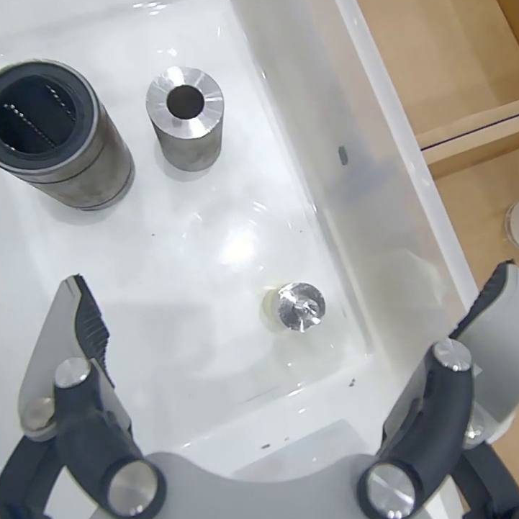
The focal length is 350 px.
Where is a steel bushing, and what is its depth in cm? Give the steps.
Pixel: (186, 116)
Opposite edges: (150, 119), (222, 119)
Apparent size = 222 - 150 = 72 px
Real size: about 3.5 cm
Depth = focal length * real size / apparent size = 350 * 3.5 / 72 = 17.0 cm
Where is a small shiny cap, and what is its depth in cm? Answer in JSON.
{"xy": [296, 308], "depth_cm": 17.4}
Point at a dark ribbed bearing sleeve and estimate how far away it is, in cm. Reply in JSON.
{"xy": [49, 132], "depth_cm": 17.8}
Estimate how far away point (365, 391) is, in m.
0.221
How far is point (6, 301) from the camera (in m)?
0.195
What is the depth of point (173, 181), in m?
0.217
